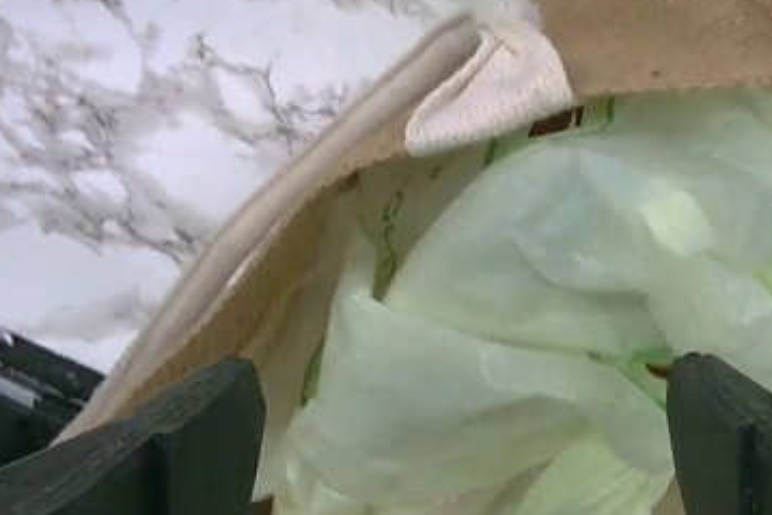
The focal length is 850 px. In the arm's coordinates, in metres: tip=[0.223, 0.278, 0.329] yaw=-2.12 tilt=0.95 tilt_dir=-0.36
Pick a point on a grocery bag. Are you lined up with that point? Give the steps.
Grocery bag: at (559, 326)
Where the gripper would land if lowered straight down: (530, 360)
Gap right in the picture ≈ 0.006 m
Gap up in the picture ≈ 0.009 m
Picture right, in the arm's axes = (cos(yaw), sin(yaw)) = (cos(-2.12), sin(-2.12)) = (-0.522, -0.853)
Picture up, in the arm's axes = (-sin(yaw), cos(yaw)) = (0.853, -0.522)
Move = gap right × picture right + gap up × picture up = 0.006 × (-0.522, -0.853) + 0.009 × (0.853, -0.522) = (0.005, -0.010) m
Target = tip + move = (0.223, 0.278) + (0.005, -0.010) = (0.228, 0.268) m
Distance to move = √(0.005² + (-0.010)²) = 0.011 m
Lined up (within 0.02 m)? 0.011 < 0.02, so yes
